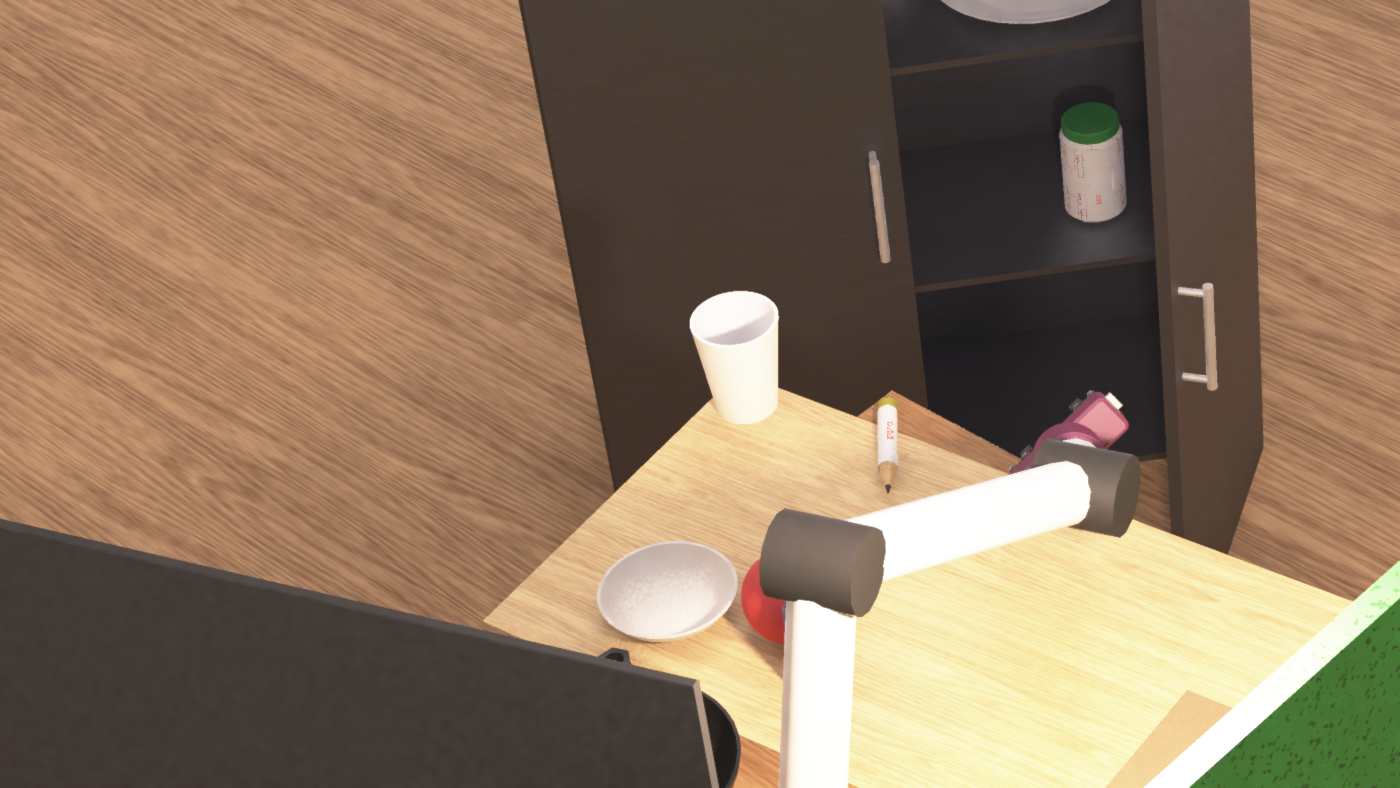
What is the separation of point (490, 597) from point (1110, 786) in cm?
149.3

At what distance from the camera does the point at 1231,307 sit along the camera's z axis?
12.078ft

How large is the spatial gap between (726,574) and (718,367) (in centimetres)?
21.9

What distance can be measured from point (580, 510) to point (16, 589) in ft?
6.000

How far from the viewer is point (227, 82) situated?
486.7 centimetres

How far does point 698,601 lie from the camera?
2.832m

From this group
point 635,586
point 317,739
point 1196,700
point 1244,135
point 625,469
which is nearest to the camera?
point 317,739

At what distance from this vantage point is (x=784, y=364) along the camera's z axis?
3.839m

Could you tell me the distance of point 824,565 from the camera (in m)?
2.346

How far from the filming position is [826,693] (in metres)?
2.390

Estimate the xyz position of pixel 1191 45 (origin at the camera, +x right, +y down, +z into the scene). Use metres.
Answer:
(0.485, -0.344, 3.327)

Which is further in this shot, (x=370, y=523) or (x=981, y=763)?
(x=370, y=523)

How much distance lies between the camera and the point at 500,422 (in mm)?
4194

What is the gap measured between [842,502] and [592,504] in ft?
3.839

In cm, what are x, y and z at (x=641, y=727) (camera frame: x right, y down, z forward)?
(-3.6, 20.3, 205.3)

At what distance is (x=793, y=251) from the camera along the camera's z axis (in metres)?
3.738

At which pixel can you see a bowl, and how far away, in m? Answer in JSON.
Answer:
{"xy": [667, 591], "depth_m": 2.846}

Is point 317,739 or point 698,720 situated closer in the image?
point 698,720
